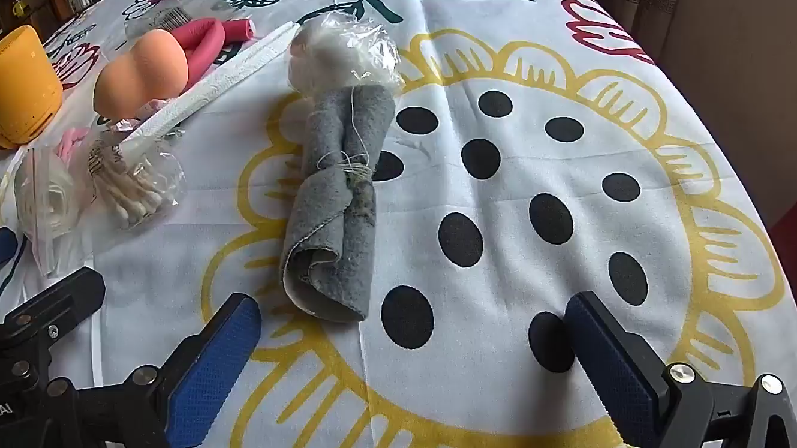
Hey, how wide's the grey felt cloth?
0.026 metres.
What's the distance from my viewpoint to the grey felt cloth?
0.103 metres.
